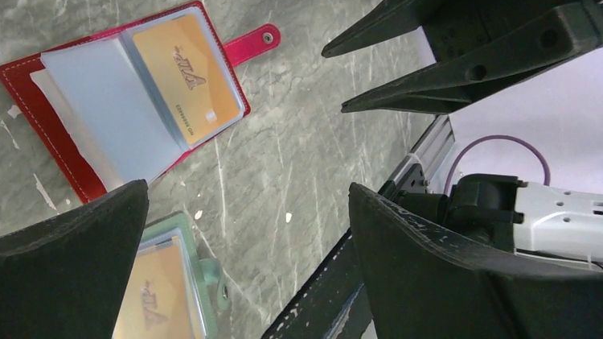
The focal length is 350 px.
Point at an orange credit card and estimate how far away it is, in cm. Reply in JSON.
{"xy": [173, 45], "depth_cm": 25.2}
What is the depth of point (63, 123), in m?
0.20
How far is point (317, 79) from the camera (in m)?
0.40
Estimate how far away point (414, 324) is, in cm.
8.5
